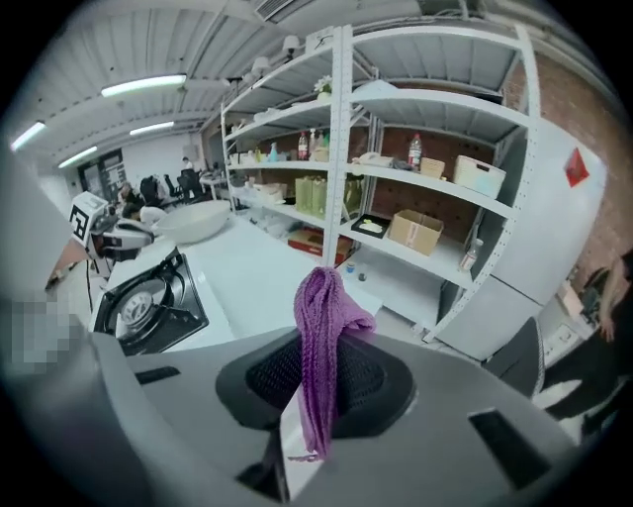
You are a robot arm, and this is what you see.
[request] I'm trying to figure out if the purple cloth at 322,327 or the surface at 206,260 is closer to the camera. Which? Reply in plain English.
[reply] Of the purple cloth at 322,327 and the surface at 206,260, the lower depth value goes to the purple cloth at 322,327.
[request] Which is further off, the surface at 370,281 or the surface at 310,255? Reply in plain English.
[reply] Of the surface at 370,281 and the surface at 310,255, the more distant from the viewpoint is the surface at 310,255.
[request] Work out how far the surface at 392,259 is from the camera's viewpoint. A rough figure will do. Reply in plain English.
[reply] Looking through the camera, the surface at 392,259 is about 144 centimetres away.
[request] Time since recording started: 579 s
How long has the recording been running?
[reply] 579 seconds
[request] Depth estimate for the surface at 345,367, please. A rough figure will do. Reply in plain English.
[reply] The distance between the lens and the surface at 345,367 is 8 centimetres.
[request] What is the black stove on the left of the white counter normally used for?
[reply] It is normally used for heating pots and pans to cook food.
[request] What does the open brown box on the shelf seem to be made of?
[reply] Cardboard
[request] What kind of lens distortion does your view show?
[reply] Fisheye, with curved lines and dark corners
